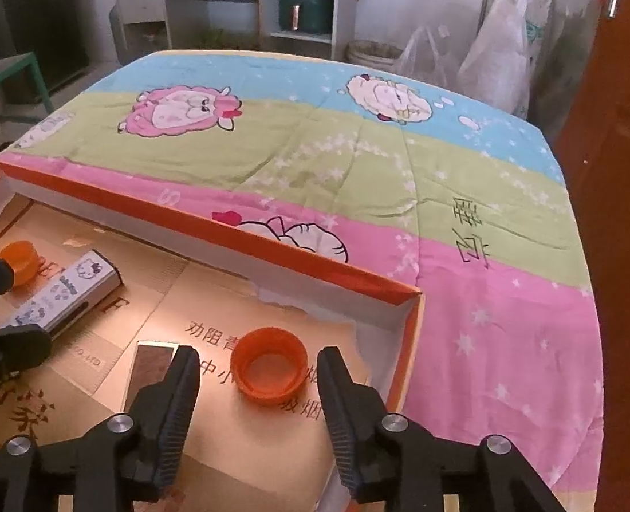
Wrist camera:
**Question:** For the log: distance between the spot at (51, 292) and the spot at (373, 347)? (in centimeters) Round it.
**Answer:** around 15 centimeters

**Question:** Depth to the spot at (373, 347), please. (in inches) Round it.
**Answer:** around 6 inches

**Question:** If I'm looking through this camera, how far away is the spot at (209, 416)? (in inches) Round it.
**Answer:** around 5 inches

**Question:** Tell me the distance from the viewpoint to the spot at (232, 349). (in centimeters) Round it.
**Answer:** around 14 centimeters

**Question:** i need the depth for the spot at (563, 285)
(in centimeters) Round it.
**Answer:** around 19 centimeters

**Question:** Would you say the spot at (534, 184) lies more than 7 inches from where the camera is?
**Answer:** yes

